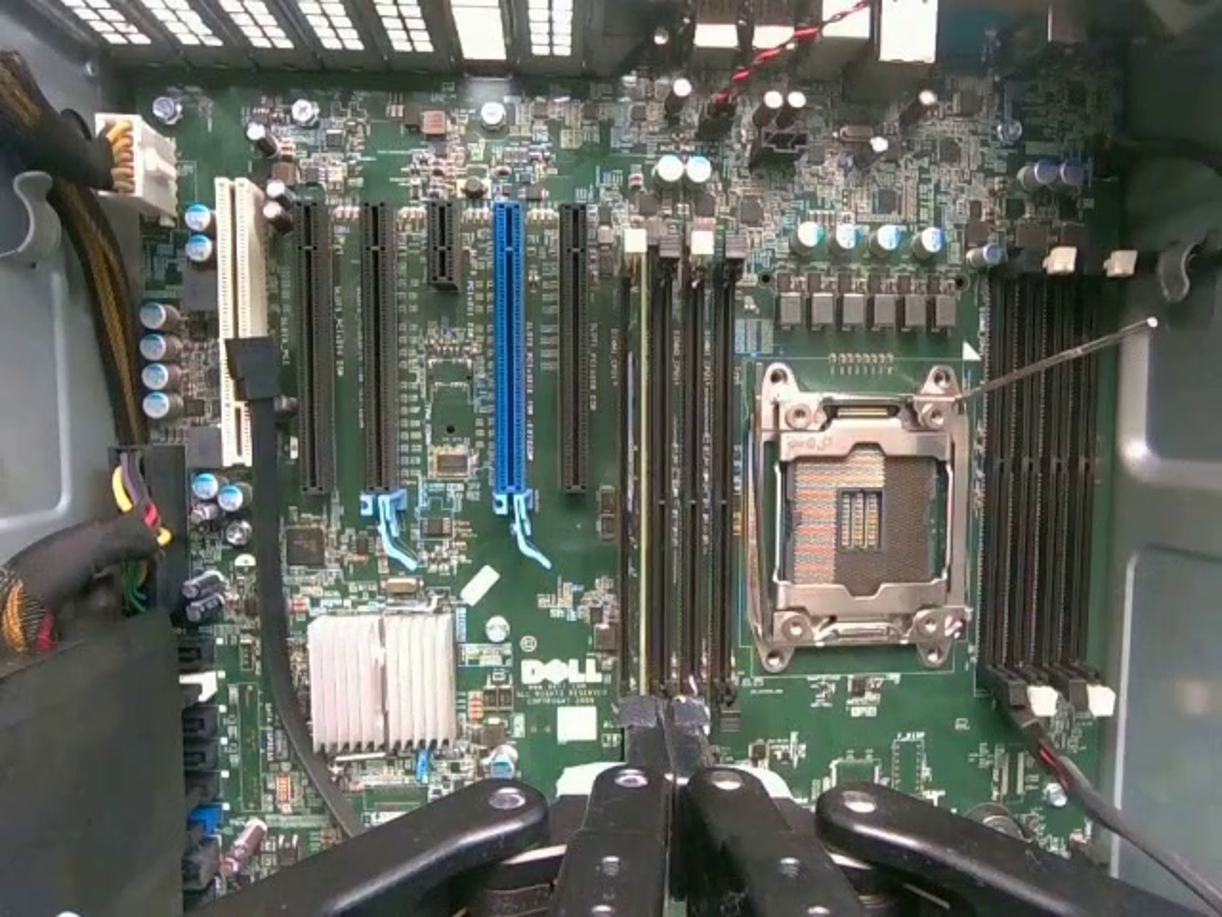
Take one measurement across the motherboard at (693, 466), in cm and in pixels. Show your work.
Real size ≈ 30.2 cm
Endpoints: (194, 477), (1108, 458)
Size in the image = √((1108 - 194)² + (477 - 458)²) = 914 px
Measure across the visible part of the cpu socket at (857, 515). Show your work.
Real size ≈ 8.3 cm
Endpoints: (857, 394), (857, 644)
Size in the image = 644 - 394 = 250 px
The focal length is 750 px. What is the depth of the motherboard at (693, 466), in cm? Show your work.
Distance from the camera = focal length × real size / size in the image = 750 × 30.2 / 914 = 24.8 cm
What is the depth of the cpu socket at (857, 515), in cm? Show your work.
Distance from the camera = focal length × real size / size in the image = 750 × 8.3 / 250 = 24.9 cm
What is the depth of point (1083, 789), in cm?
22.4
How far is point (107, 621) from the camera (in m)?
0.195
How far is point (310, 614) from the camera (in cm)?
24.4
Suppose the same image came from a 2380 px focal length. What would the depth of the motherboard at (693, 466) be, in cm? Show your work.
Distance from the camera = focal length × real size / size in the image = 2380 × 30.2 / 914 = 78.6 cm
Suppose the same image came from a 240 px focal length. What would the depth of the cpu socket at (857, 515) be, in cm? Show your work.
Distance from the camera = focal length × real size / size in the image = 240 × 8.3 / 250 = 8.0 cm
